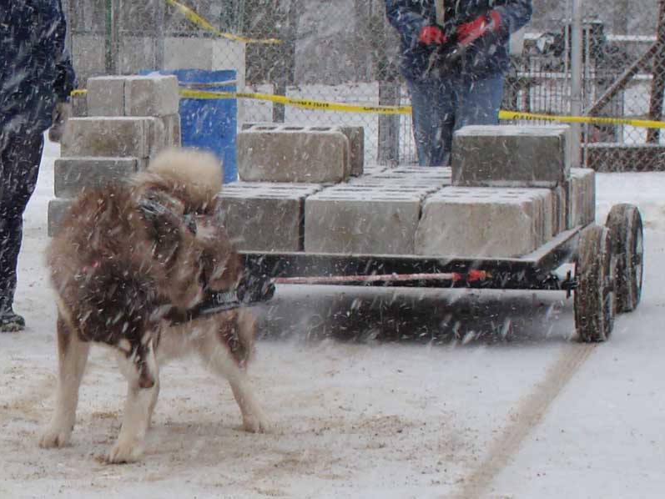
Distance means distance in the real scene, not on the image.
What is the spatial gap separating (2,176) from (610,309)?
10.7 feet

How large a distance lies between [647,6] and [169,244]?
35891 millimetres

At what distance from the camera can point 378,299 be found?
15.8 m

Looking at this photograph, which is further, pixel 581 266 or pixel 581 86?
pixel 581 86

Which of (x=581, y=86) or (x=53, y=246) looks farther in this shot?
(x=581, y=86)

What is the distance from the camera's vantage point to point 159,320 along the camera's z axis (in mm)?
8961

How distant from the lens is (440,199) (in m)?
12.4

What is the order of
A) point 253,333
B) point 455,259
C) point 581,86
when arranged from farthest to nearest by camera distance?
point 581,86 → point 455,259 → point 253,333

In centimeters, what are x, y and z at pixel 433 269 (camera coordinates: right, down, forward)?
(49, 10, 1245)

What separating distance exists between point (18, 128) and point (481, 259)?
2683mm

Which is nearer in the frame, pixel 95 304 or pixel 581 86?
pixel 95 304

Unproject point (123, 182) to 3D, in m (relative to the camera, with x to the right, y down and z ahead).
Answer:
(-0.75, -0.24, 9.14)

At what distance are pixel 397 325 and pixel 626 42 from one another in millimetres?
16670

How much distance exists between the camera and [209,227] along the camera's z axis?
941 centimetres

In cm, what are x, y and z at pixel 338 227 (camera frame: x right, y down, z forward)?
(3, -11, 1259)

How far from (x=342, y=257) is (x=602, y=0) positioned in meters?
28.1

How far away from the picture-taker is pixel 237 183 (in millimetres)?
13805

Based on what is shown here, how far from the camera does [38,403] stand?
35.0 feet

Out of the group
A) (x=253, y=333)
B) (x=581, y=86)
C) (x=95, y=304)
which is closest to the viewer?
(x=95, y=304)

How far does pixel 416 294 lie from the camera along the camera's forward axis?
53.0 feet

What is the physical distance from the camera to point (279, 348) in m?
13.1

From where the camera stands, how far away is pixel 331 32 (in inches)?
1309

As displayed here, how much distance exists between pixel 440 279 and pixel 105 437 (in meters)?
3.14
